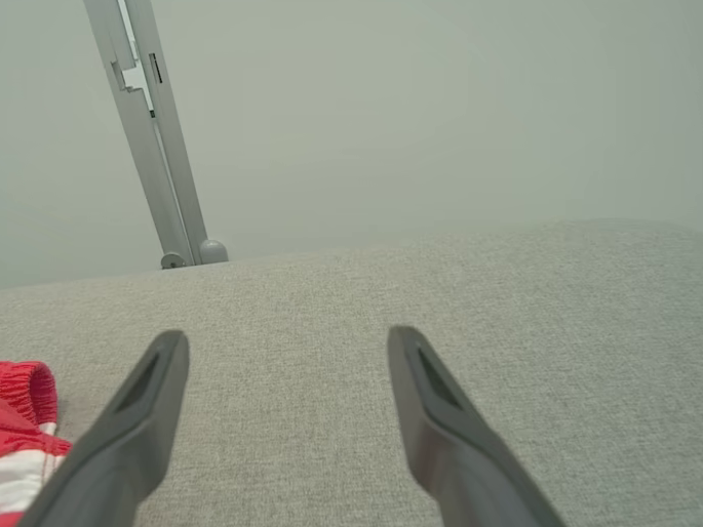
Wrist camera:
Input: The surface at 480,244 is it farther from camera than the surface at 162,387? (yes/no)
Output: yes
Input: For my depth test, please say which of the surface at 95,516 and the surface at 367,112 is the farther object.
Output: the surface at 367,112
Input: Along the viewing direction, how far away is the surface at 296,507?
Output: 20.5 cm
